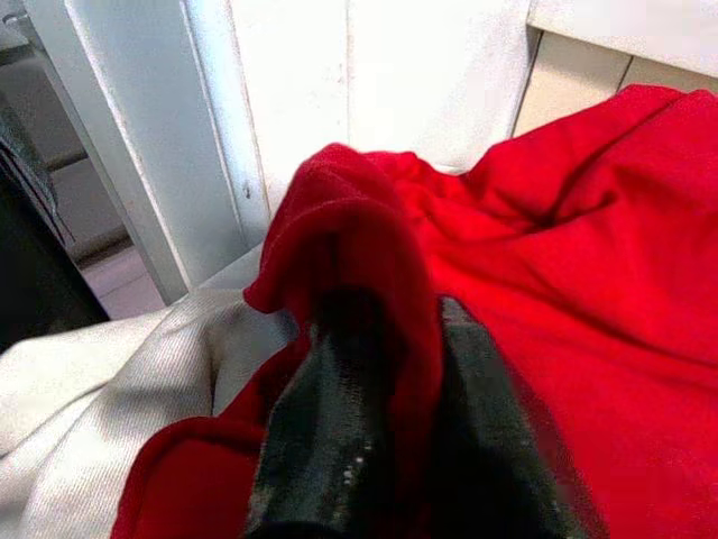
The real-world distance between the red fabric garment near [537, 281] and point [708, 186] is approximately 44 mm.
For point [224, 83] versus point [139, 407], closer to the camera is point [139, 407].
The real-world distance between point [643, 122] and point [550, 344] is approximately 68 mm.
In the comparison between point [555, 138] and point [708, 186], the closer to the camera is point [708, 186].
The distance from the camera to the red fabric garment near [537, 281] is 115 mm.
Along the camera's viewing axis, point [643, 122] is 123 mm out.
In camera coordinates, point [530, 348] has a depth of 104 mm.
